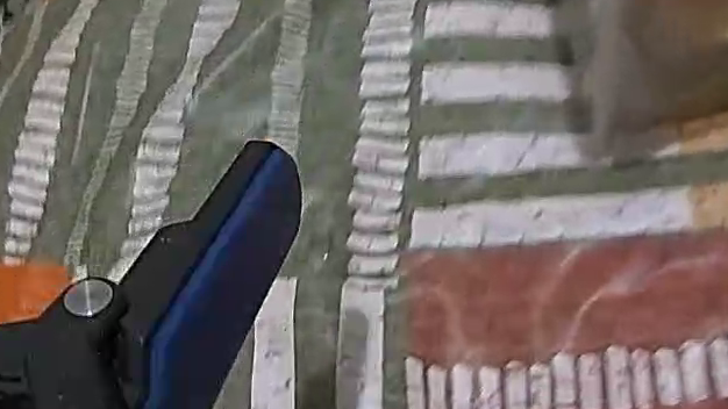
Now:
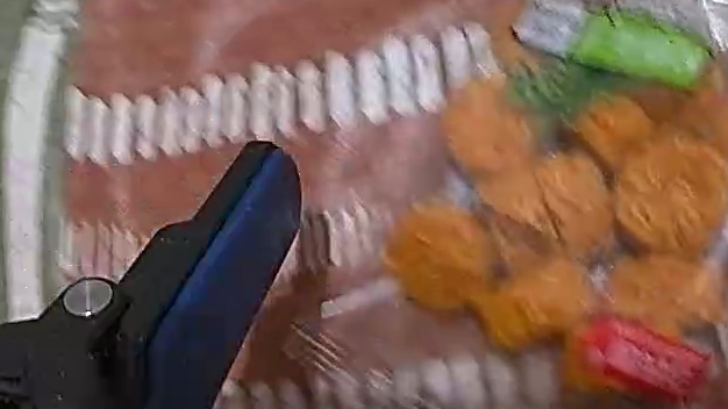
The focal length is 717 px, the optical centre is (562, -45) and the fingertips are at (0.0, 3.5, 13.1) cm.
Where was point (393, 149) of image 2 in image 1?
out of view
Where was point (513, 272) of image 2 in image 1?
out of view
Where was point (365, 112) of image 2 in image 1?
[716, 389]
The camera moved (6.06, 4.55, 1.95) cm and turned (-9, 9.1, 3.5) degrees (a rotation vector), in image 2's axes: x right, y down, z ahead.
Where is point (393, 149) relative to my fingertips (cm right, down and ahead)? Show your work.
In image 1: out of view, so can't triangulate
Depth by eye ≈ 14.5 cm
Right of the camera ≈ -3.6 cm
Down from the camera ≈ 4.1 cm
Offset = (right, down, depth) − fingertips = (-3.6, 4.1, 14.5) − (0.0, 3.5, 13.1) = (-3.6, 0.6, 1.4) cm
Between the fingers? maybe
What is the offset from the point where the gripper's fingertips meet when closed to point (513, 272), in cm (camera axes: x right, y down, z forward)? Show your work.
In image 1: out of view, so can't triangulate
Depth by eye ≈ 11.6 cm
Right of the camera ≈ -0.9 cm
Down from the camera ≈ 5.5 cm
Offset = (right, down, depth) − fingertips = (-0.9, 5.5, 11.6) − (0.0, 3.5, 13.1) = (-0.9, 2.0, -1.5) cm
Between the fingers? maybe
